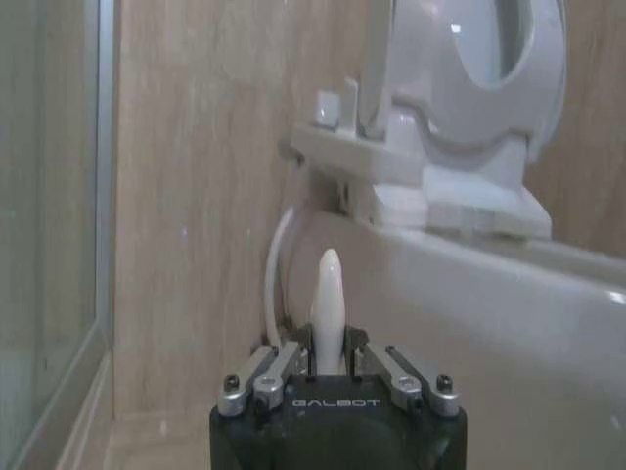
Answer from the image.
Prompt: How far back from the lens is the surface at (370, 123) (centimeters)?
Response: 48.9

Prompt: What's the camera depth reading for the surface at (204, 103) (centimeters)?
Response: 61.5

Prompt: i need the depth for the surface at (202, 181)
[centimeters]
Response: 61.7

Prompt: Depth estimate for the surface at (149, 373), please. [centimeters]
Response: 62.6

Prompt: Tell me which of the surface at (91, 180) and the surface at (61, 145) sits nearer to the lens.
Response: surface at (61, 145)

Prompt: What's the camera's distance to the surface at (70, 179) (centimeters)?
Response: 48.2

